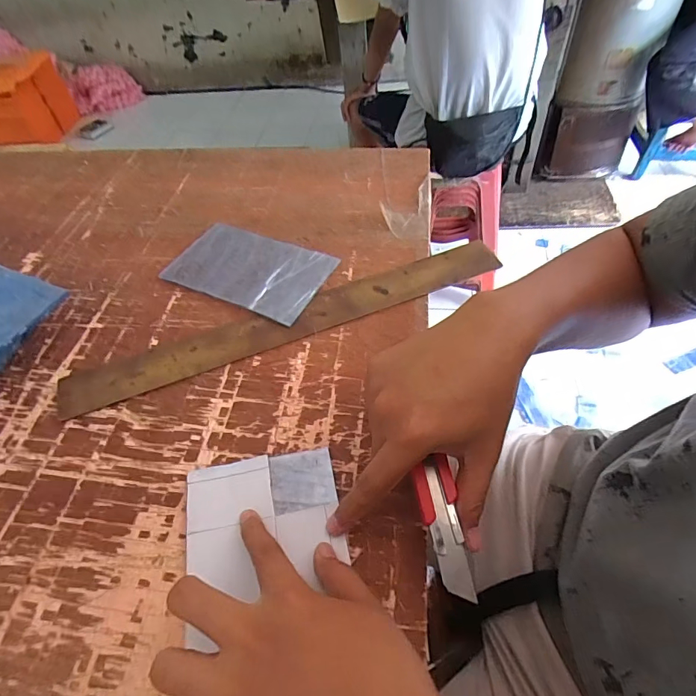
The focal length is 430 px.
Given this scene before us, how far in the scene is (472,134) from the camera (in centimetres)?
110.2

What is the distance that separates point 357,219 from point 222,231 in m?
0.16

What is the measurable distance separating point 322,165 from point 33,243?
1.265 feet

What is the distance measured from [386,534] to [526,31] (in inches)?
46.71

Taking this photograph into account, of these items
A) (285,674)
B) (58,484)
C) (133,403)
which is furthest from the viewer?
(133,403)

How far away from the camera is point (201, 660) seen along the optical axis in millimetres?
210

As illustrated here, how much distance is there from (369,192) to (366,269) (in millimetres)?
149

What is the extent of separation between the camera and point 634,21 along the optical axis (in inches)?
65.19

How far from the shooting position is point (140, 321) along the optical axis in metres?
0.44

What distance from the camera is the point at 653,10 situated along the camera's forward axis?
165.0 cm

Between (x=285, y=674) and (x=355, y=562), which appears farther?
(x=355, y=562)

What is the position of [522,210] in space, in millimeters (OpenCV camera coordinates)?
(817, -645, 2021)

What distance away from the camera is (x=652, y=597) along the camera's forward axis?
0.883 feet

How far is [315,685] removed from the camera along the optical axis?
0.593 feet

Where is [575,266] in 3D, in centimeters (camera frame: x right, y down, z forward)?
(19.6, -7.0, 37.1)

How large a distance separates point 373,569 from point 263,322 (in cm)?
23.9

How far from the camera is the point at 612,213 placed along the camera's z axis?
6.366 feet

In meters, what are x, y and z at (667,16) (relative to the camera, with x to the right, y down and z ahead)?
(1.262, -1.309, 1.702)

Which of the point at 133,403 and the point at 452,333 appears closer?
the point at 452,333

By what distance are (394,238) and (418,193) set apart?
94 millimetres

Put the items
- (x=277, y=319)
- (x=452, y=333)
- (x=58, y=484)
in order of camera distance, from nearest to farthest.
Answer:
(x=452, y=333) → (x=58, y=484) → (x=277, y=319)

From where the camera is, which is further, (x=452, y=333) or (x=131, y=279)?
(x=131, y=279)

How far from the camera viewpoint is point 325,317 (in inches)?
16.63
